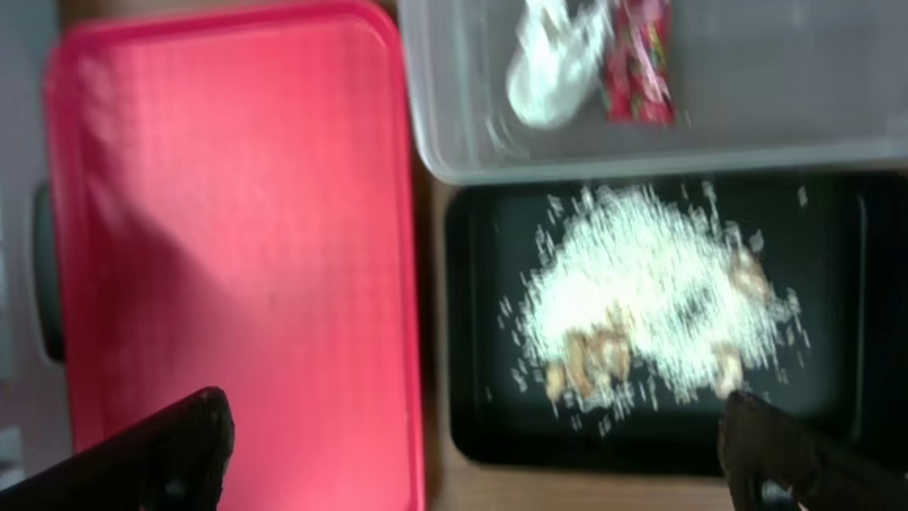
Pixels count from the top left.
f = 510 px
Move the jaws to point at the wrapper located at x=640, y=41: how far each way (cm)?
Answer:
Move 10.0 cm to the right and 4.6 cm up.
How much does the wrist need to advance for the fingertips to be even with the black tray located at x=855, y=339 (cm)?
Answer:
Looks like 18.8 cm.
Hey, is the hand aimed at the tissue located at x=549, y=49 to within about 2.6 cm? Return a boolean.
Answer:
False
Tell me whether the jaws would still fall short of the tissue located at x=549, y=49 once pushed 52 cm along their axis. Return a boolean.
Answer:
False
Tell me how much farther the gripper must advance to line up with the wrapper located at x=640, y=41. In cm, please.
Answer:
Estimated 26.0 cm.
